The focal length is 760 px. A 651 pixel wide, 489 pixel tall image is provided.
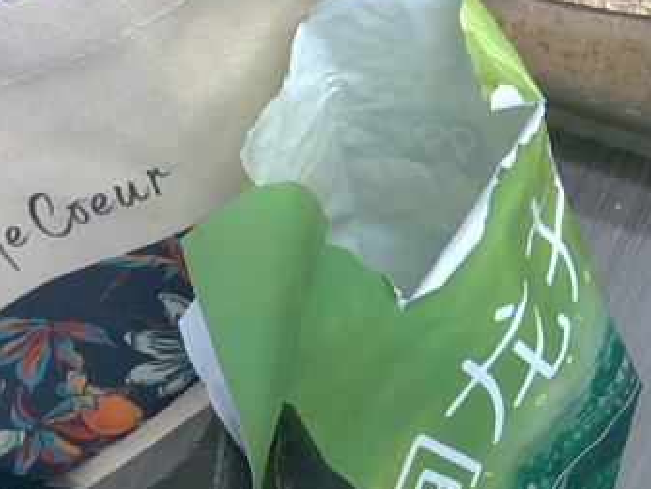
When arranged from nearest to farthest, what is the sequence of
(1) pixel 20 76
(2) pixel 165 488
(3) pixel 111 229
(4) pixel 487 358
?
(2) pixel 165 488, (4) pixel 487 358, (1) pixel 20 76, (3) pixel 111 229

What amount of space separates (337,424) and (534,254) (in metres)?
0.077

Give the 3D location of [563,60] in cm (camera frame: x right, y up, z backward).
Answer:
(10.3, 7.9, -34.8)

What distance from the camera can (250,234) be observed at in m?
0.123

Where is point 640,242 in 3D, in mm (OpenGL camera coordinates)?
(159, 0, -397)

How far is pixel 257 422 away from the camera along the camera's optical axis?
0.115 meters

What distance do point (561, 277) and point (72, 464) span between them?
10.45 inches

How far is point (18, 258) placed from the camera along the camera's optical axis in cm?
27.2

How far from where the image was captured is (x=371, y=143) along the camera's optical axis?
0.207 m

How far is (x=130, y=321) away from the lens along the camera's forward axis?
12.30 inches

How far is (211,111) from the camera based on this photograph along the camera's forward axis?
0.239m

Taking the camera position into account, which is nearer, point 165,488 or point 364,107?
point 165,488

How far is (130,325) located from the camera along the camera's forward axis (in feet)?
1.029

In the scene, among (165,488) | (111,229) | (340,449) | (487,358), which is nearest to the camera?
(165,488)

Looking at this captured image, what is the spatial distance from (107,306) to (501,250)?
0.177 m

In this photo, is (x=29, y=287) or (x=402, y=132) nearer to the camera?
(x=402, y=132)

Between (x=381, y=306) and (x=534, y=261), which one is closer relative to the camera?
(x=381, y=306)

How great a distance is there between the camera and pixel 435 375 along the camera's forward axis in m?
0.178

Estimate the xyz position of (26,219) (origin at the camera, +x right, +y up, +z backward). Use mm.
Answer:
(-104, 9, -260)

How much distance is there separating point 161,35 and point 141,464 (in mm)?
273

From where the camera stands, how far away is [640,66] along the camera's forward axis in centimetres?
33.3

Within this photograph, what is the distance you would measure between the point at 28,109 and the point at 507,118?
0.448ft

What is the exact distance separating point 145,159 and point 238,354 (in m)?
0.146
